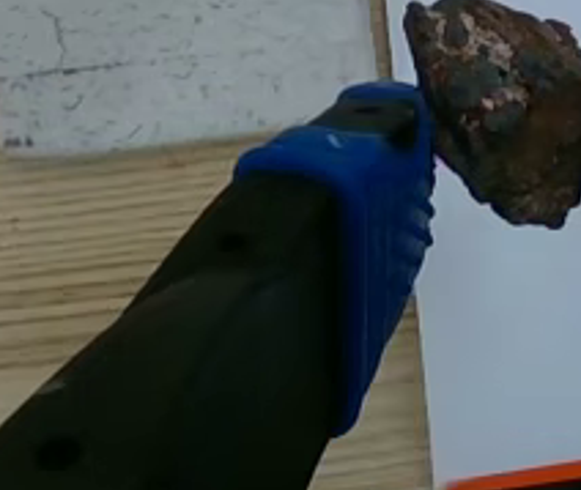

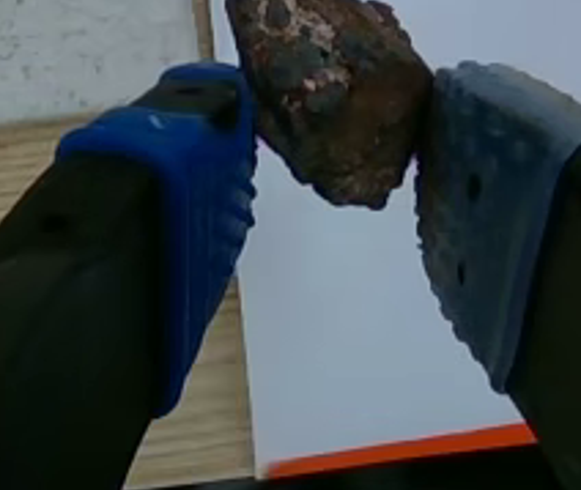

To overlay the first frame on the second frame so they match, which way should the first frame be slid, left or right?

Left

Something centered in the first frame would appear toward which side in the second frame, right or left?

Left

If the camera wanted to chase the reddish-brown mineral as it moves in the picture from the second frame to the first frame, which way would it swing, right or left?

Right

